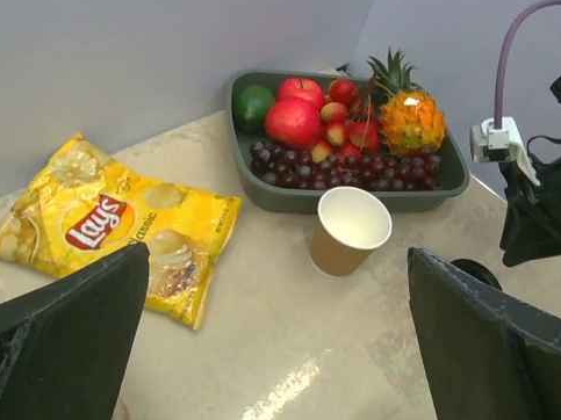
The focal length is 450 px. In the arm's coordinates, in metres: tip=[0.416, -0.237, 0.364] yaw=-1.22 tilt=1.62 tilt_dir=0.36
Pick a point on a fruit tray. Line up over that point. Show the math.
Fruit tray: at (282, 201)
Where the gripper would land: below the picture
Offset right in the picture ≈ 0.055 m
Offset up in the picture ≈ 0.304 m
Picture right, in the arm's axes = (cos(yaw), sin(yaw)) = (cos(-1.22), sin(-1.22)) = (0.344, -0.939)
Picture up, in the arm's axes = (-sin(yaw), cos(yaw)) = (0.939, 0.344)
Move = offset right × picture right + offset up × picture up = 0.055 × (0.344, -0.939) + 0.304 × (0.939, 0.344) = (0.304, 0.053) m
New position = tip + move = (0.416, -0.237) + (0.304, 0.053) = (0.720, -0.184) m
Length of the move = √(0.304² + 0.053²) = 0.309 m
Lined up already (within 0.02 m)? 0.309 ≥ 0.02, so no
